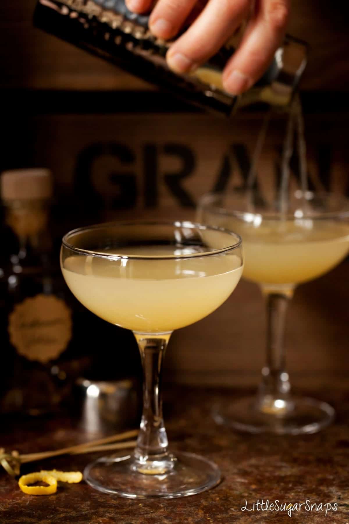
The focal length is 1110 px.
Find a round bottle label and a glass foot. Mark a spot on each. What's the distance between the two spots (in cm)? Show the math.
Round bottle label: at (40, 327), depth ≈ 67.8 cm
Glass foot: at (153, 484), depth ≈ 58.4 cm
Gap in the image plane ≈ 10.4 cm
Depth gap = 67.8 - 58.4 = 9.4 cm
Distance = √(gap in the image plane² + depth gap²) = √(10.4² + 9.4²) = 14.0 cm
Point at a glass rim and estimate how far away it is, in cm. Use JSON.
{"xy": [151, 222], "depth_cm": 61.0}
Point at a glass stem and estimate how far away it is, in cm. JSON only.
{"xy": [153, 408], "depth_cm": 59.9}
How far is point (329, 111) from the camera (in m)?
0.737
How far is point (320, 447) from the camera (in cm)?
63.9
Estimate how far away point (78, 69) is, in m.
0.712
